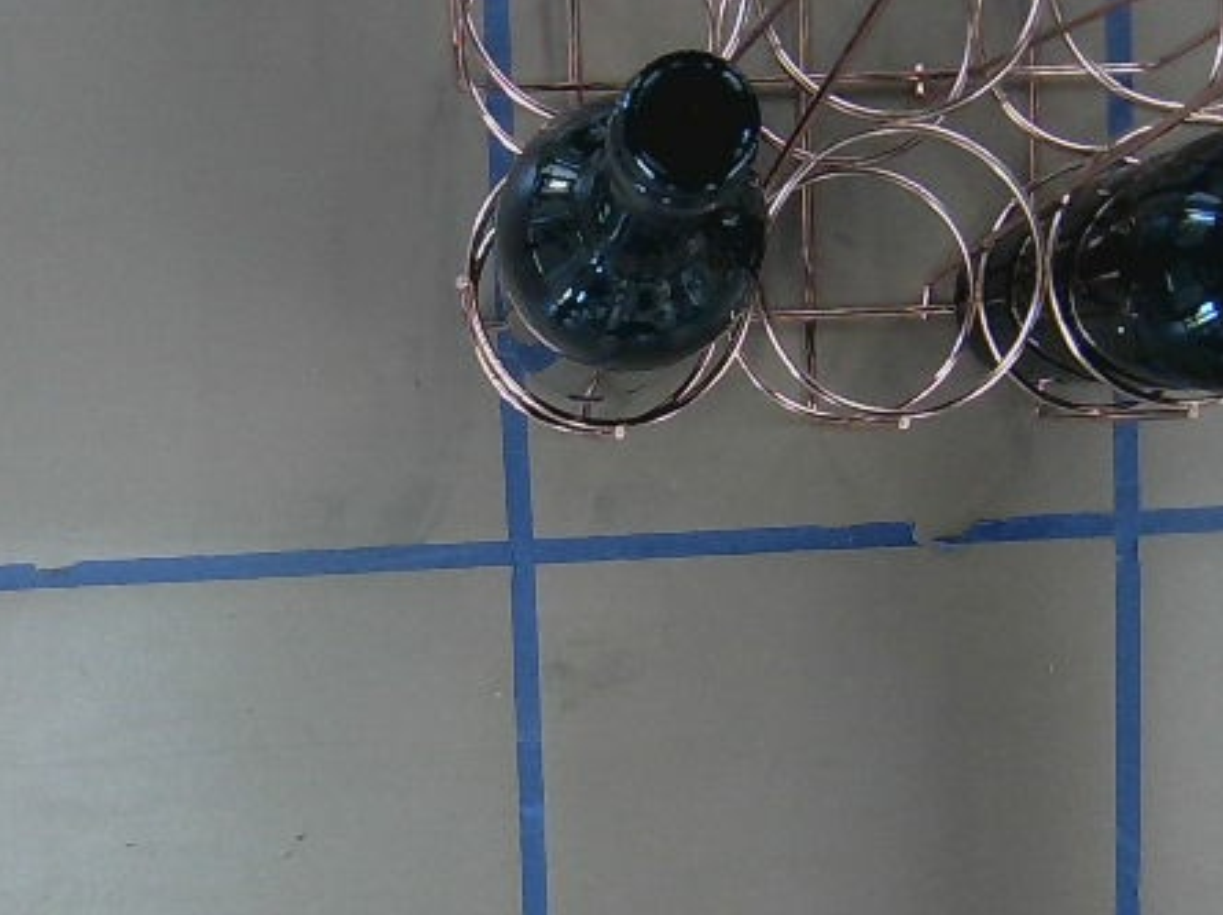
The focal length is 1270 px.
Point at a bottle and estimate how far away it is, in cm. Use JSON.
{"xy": [630, 201], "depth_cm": 24.8}
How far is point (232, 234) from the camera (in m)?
0.486
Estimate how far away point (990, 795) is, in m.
0.508
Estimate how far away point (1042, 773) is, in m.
0.507
